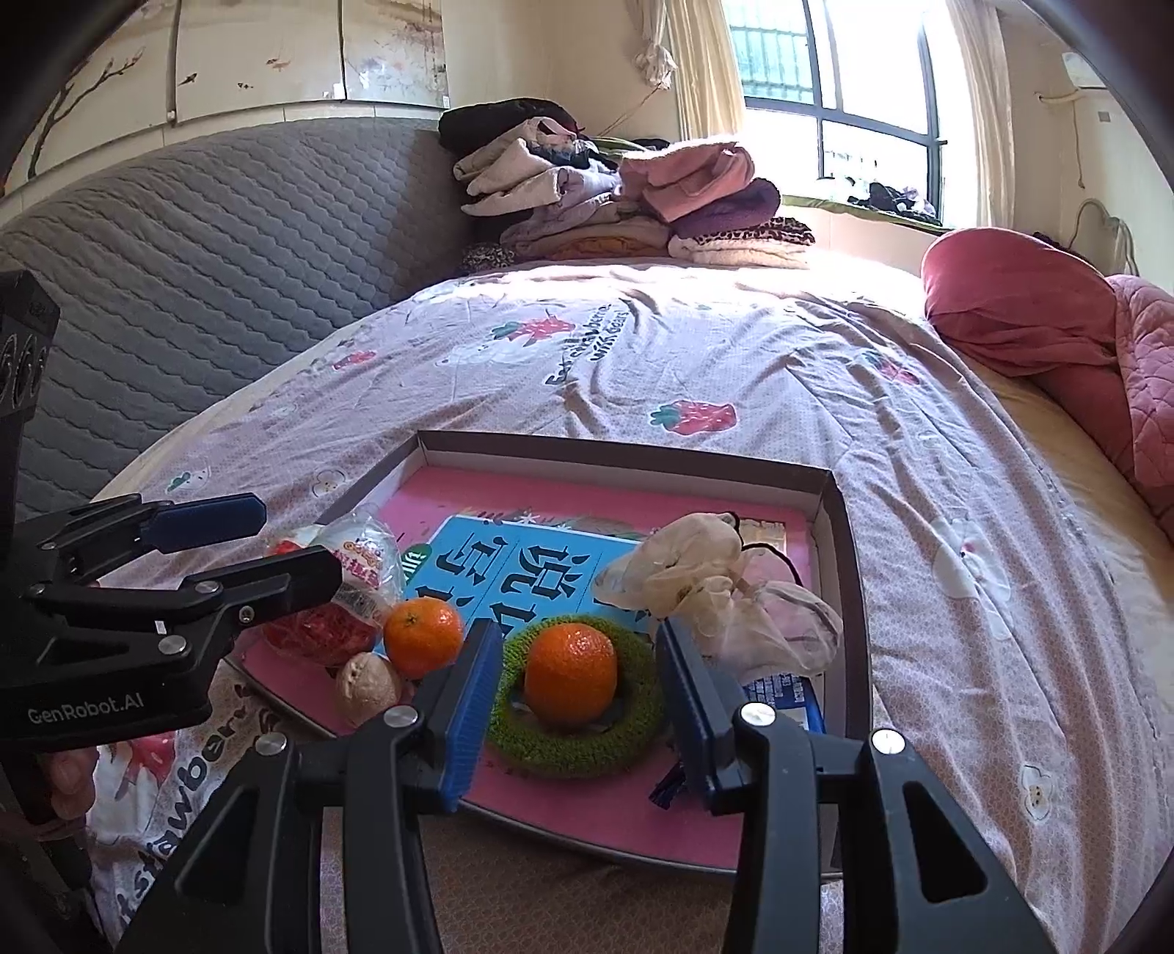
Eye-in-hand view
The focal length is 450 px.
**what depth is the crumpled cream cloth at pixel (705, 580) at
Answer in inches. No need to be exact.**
About 6 inches

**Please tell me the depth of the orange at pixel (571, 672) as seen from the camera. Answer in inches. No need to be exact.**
About 6 inches

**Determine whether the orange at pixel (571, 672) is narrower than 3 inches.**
Yes

